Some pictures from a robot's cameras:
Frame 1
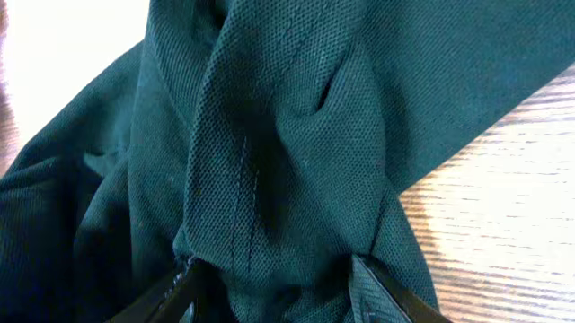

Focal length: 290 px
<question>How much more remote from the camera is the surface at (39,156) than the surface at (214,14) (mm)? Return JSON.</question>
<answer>{"value_mm": 41}</answer>
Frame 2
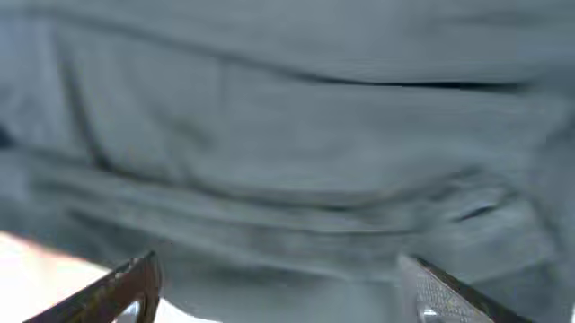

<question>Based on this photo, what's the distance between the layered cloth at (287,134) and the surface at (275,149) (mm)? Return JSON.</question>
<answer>{"value_mm": 13}</answer>
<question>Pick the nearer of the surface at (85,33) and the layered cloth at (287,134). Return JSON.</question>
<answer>{"value": "layered cloth at (287,134)"}</answer>
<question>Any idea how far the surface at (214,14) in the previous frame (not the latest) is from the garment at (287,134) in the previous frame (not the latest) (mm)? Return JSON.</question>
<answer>{"value_mm": 48}</answer>
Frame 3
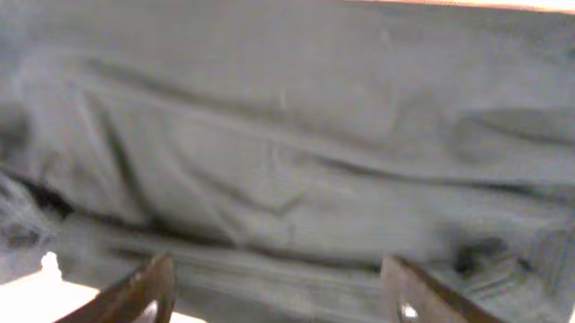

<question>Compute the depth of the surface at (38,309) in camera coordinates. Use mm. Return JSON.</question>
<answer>{"value_mm": 309}</answer>
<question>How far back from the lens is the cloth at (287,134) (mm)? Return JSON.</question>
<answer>{"value_mm": 223}</answer>
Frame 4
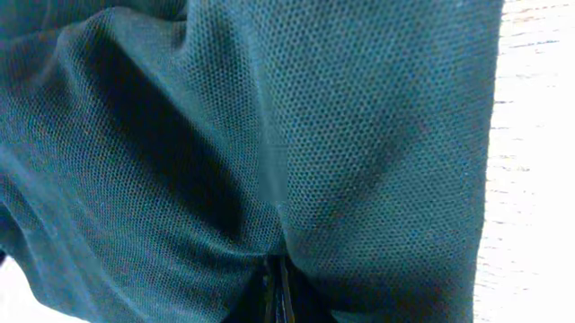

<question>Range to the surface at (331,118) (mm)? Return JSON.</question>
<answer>{"value_mm": 64}</answer>
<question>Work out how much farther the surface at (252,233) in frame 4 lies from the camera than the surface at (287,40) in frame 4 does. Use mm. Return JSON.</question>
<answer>{"value_mm": 33}</answer>
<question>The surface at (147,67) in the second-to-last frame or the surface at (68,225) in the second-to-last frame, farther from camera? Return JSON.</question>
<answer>{"value": "surface at (68,225) in the second-to-last frame"}</answer>
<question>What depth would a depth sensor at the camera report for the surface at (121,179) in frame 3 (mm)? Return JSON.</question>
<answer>{"value_mm": 263}</answer>
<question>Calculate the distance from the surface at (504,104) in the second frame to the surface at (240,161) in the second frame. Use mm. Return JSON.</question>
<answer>{"value_mm": 164}</answer>
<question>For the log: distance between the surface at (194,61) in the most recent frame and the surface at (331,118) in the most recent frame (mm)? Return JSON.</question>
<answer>{"value_mm": 39}</answer>
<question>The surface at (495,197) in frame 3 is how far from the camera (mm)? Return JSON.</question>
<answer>{"value_mm": 196}</answer>
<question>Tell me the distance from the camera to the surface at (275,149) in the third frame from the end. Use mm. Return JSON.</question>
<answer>{"value_mm": 198}</answer>
